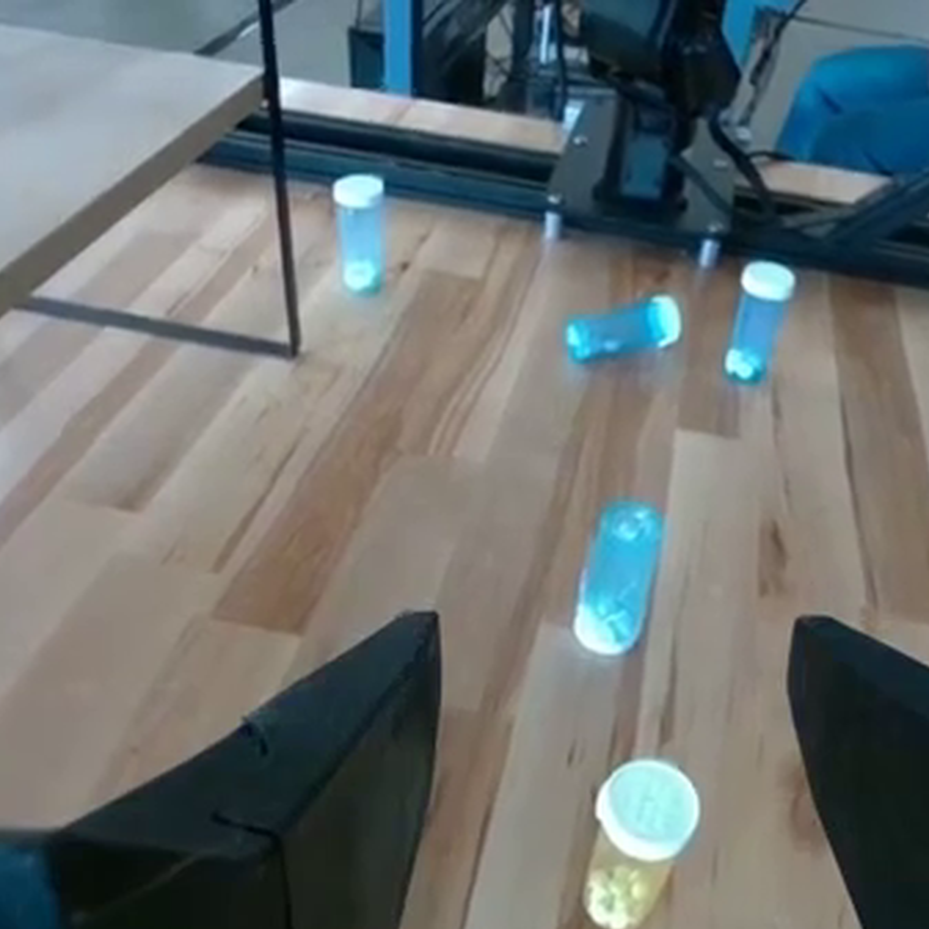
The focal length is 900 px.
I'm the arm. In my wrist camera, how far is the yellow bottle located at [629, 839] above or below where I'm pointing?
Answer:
108mm down
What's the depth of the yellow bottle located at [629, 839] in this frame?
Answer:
235mm
